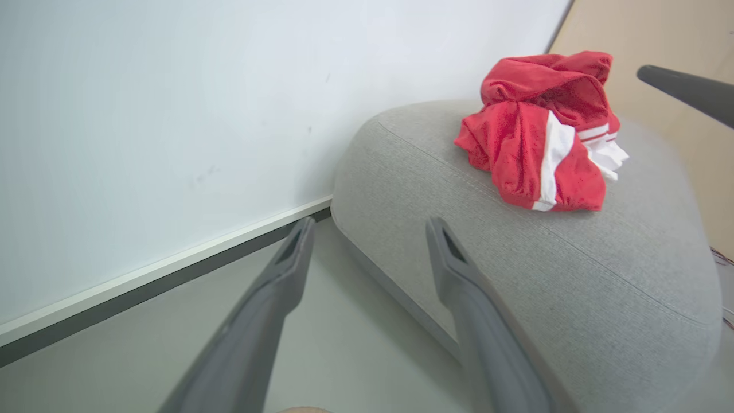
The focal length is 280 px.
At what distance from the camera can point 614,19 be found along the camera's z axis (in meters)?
0.989

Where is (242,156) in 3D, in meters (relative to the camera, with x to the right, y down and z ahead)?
(-0.191, -0.067, 0.437)

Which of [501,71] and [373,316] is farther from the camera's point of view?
[373,316]

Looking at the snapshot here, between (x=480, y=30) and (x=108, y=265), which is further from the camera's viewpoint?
(x=480, y=30)

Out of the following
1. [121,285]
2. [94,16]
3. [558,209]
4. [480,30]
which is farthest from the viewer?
[480,30]

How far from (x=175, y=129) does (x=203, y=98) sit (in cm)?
5.2

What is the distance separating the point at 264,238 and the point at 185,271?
14.8cm

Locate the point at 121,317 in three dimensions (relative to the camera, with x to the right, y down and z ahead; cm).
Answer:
(-38.2, 18.4, 42.3)

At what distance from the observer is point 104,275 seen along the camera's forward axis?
0.382 metres

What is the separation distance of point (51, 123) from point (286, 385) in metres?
0.420

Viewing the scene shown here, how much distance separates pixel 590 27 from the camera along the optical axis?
1044 mm

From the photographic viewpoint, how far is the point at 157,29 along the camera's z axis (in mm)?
271

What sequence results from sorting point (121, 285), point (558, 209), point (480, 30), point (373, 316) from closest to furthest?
point (558, 209), point (121, 285), point (373, 316), point (480, 30)

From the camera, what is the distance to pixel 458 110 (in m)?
0.484

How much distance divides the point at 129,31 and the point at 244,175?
238 mm

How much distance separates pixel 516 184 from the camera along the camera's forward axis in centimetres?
30.9

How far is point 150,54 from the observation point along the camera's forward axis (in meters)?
0.279

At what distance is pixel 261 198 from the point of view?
519 millimetres

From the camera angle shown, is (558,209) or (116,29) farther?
(558,209)

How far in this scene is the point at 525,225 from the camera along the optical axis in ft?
1.074

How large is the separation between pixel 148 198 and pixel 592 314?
0.545m

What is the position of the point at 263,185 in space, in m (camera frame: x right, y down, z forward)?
(-0.183, -0.025, 0.504)

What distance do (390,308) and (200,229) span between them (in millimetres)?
364
